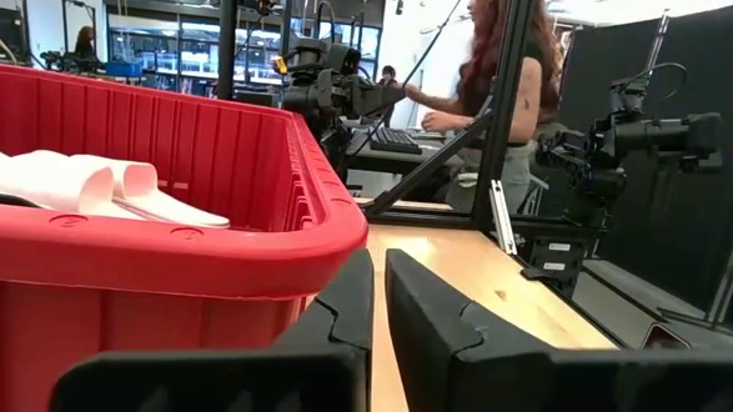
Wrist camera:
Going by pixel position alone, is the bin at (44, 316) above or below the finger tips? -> Below
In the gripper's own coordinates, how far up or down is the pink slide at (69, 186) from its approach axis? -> 2.5 in down
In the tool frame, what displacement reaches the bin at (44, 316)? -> 4.2 in left, 1.1 in down, 0.5 in forward
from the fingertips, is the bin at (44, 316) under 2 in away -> No
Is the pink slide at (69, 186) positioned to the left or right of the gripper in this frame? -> Left
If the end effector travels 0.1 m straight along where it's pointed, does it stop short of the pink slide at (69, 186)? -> Yes
